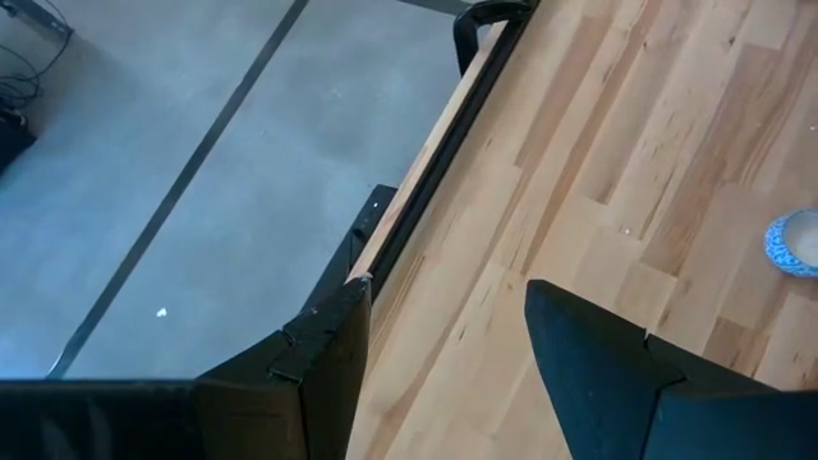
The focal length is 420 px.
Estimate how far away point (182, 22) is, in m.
2.099
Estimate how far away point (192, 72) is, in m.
1.969
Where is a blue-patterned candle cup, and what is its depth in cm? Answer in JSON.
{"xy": [790, 238], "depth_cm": 37.7}
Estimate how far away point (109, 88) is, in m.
2.088
